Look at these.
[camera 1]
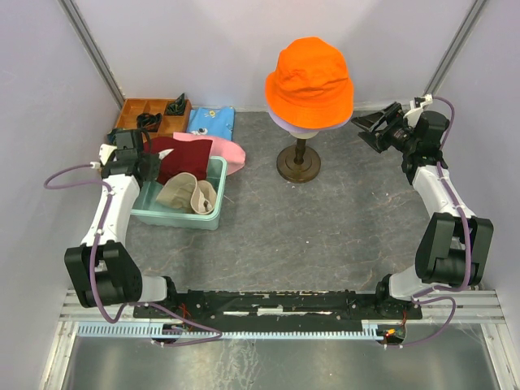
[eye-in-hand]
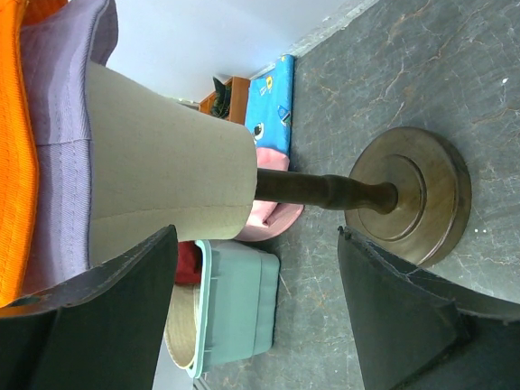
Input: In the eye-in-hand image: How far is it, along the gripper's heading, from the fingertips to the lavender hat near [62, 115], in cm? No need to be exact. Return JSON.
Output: {"answer_cm": 3}
